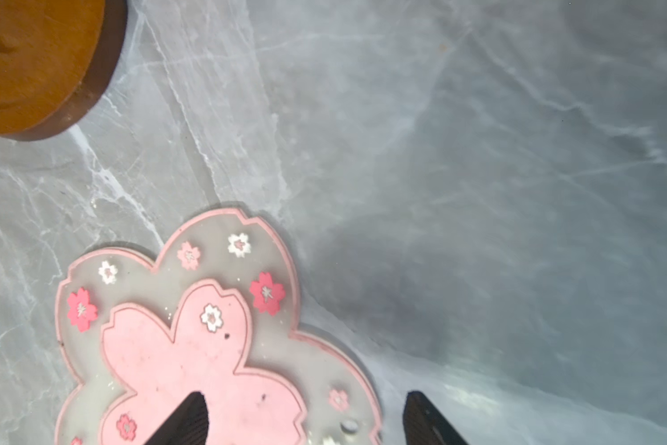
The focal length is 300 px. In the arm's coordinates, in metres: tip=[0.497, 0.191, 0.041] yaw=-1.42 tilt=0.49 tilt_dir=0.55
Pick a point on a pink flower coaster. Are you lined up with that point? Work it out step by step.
Pink flower coaster: at (182, 331)
Spot straight below the gripper: (320, 371)
Error right in the image ≈ -0.061 m
Error up in the image ≈ 0.011 m
Image right, in the arm's axes = (cos(yaw), sin(yaw)) = (cos(-1.42), sin(-1.42)) = (0.150, -0.989)
Image up, in the arm's axes = (-sin(yaw), cos(yaw)) = (0.989, 0.150)
Move = error right * image right + error up * image up = -0.061 * (0.150, -0.989) + 0.011 * (0.989, 0.150) = (0.002, 0.062) m
New position = tip + move = (0.497, 0.191) + (0.002, 0.062) = (0.499, 0.253) m
Distance to move = sqrt(0.002^2 + 0.062^2) = 0.062 m
Lined up (within 0.02 m)? 0.062 >= 0.02, so no
